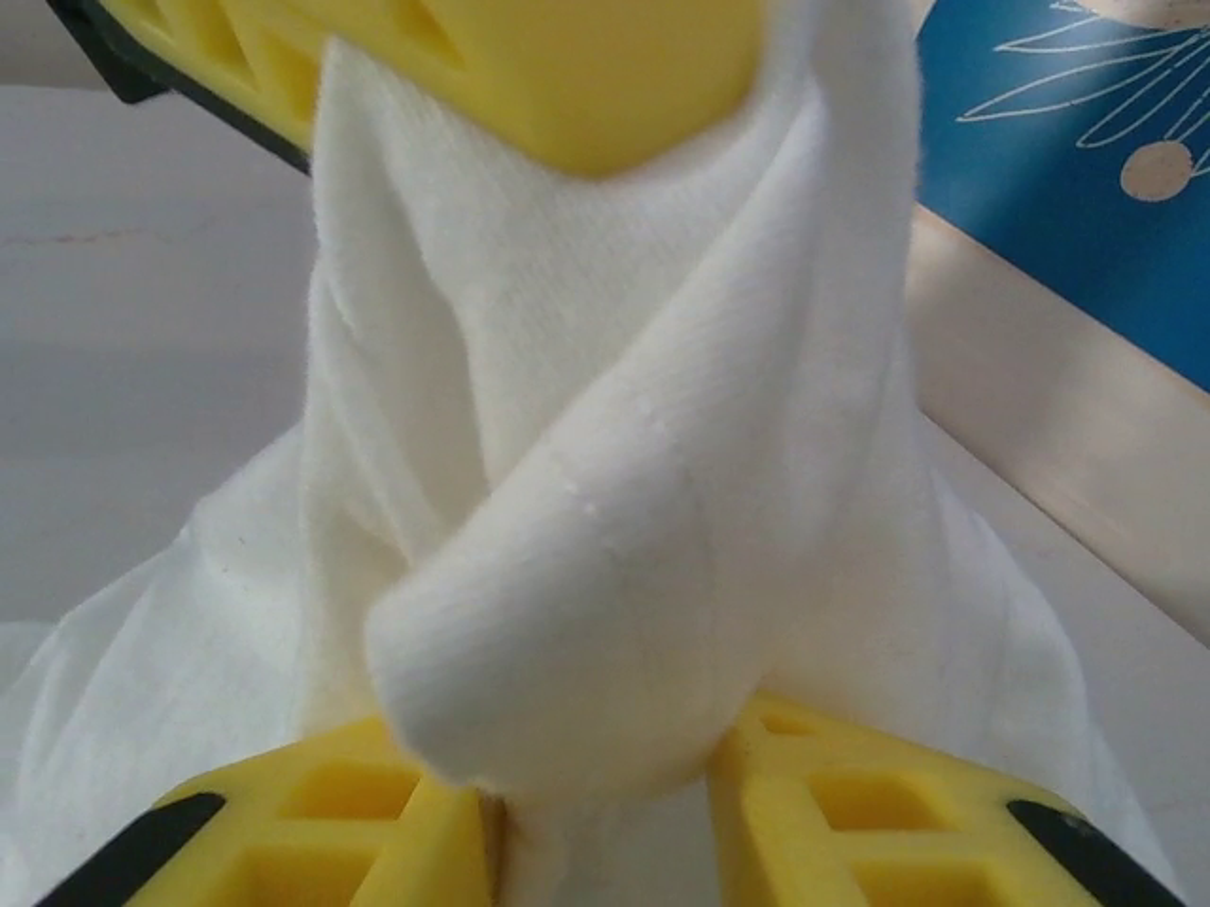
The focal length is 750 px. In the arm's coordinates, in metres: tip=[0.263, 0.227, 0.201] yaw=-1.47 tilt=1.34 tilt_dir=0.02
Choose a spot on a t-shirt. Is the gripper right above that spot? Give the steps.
T-shirt: at (605, 531)
Spot straight below the gripper: (612, 719)
Error right in the image ≈ -0.016 m
Error up in the image ≈ -0.013 m, ignoring height (the point only appears above the landing spot because of the viewpoint)
Image right, in the arm's axes = (cos(yaw), sin(yaw)) = (cos(-1.47), sin(-1.47)) = (0.101, -0.995)
Image up, in the arm's axes = (-sin(yaw), cos(yaw)) = (0.995, 0.101)
Move = error right × image right + error up × image up = -0.016 × (0.101, -0.995) + (-0.013) × (0.995, 0.101) = (-0.015, 0.015) m
New position = tip + move = (0.263, 0.227) + (-0.015, 0.015) = (0.248, 0.242) m
Distance to move = √((-0.015)² + 0.015²) = 0.021 m
Lined up (within 0.02 m)? 0.021 ≥ 0.02, so no
